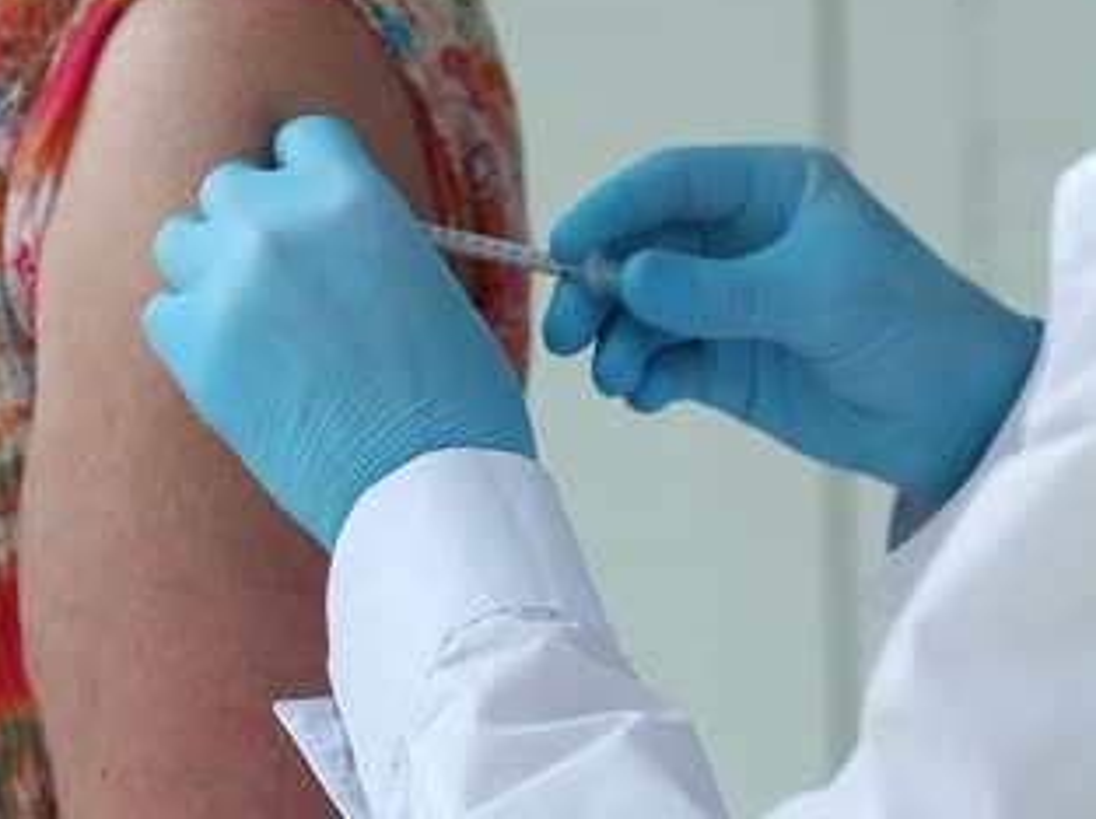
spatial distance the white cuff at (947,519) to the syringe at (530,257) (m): 0.17
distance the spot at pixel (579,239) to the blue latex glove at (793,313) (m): 0.08
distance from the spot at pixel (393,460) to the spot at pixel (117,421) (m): 0.11
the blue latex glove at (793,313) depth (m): 1.32
